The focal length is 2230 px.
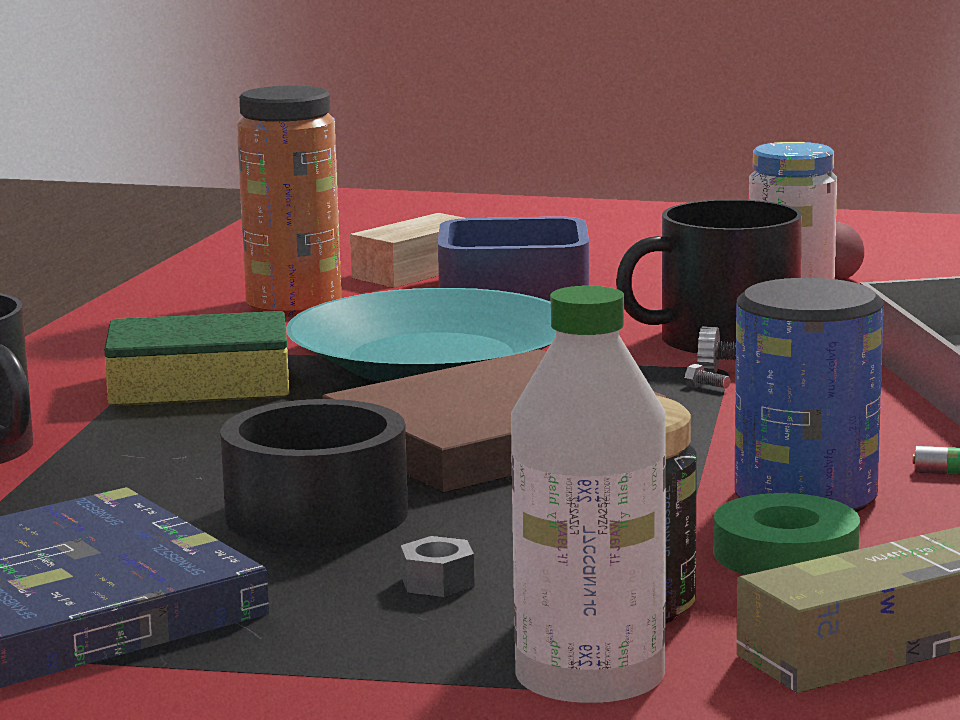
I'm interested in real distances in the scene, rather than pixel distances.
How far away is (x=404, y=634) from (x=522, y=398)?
14.3 cm

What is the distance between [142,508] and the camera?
1.100 metres

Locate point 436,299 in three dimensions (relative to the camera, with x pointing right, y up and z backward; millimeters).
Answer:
(-29, 41, -1495)

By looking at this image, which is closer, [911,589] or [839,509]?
[911,589]

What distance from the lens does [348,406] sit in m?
1.171

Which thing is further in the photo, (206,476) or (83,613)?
(206,476)

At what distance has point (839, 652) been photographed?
936 millimetres

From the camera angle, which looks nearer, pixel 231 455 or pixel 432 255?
pixel 231 455

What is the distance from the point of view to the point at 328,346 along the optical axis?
142.2 centimetres

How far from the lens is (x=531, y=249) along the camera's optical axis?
5.020 ft

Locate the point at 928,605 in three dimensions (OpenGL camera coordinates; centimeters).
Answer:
(19.2, -10.5, -95.3)

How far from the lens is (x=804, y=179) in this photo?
151.5 cm

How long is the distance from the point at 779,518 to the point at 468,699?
0.765 feet

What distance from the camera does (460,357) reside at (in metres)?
1.413

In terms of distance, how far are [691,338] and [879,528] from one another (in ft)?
1.088

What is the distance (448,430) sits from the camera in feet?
3.944

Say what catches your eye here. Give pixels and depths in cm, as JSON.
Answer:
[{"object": "tray", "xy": [514, 262], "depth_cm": 153.3}, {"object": "jar", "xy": [288, 198], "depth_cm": 150.7}]

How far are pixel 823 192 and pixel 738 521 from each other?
495mm
